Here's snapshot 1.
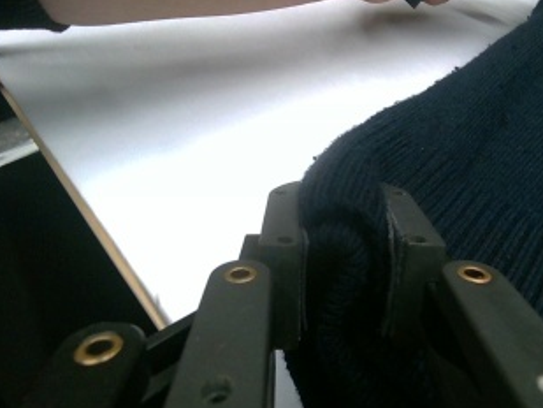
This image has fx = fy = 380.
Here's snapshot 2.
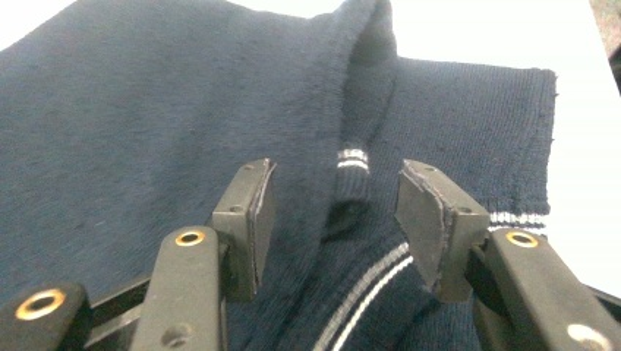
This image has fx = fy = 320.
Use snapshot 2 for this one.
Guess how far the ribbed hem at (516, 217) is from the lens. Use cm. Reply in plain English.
Estimated at 14.2 cm.

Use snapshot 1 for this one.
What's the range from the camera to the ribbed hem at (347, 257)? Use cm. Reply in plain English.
About 8.9 cm.

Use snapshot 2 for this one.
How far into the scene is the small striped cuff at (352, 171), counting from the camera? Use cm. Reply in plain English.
I'd say 16.0 cm.

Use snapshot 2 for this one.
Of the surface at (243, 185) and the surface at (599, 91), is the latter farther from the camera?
yep

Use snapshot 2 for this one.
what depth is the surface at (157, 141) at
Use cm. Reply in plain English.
The camera is 19.4 cm from the surface at (157, 141).

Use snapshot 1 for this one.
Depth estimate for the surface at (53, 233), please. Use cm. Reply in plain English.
24.8 cm, roughly.

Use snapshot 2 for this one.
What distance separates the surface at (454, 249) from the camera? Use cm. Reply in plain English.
The camera is 8.0 cm from the surface at (454, 249).

